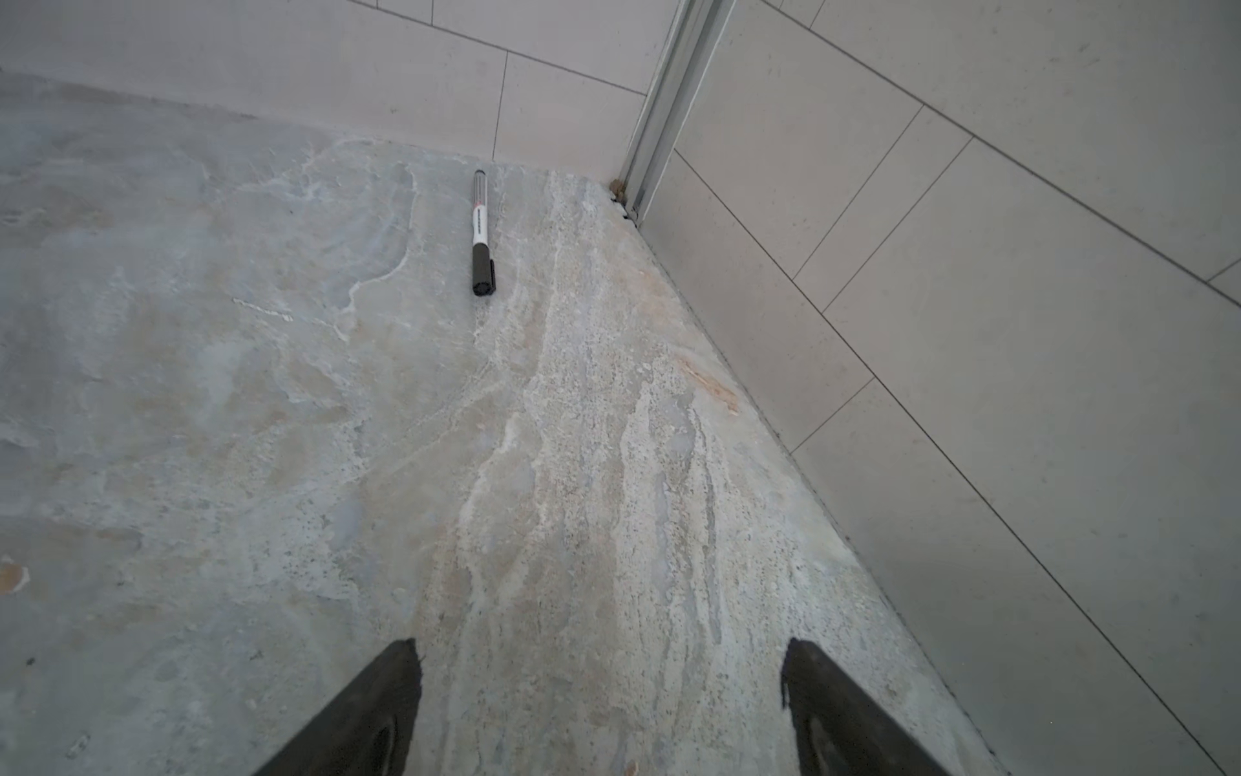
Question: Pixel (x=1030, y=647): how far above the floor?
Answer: 0.018 meters

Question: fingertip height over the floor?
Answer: 0.079 meters

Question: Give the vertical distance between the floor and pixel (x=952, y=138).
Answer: 0.162 meters

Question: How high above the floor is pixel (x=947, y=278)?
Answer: 0.113 meters

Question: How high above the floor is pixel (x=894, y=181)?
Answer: 0.133 meters

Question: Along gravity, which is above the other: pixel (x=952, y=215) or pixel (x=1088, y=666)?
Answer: Pixel (x=952, y=215)

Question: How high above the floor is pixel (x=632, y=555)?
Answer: 0.000 meters

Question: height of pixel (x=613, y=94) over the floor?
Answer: 0.071 meters

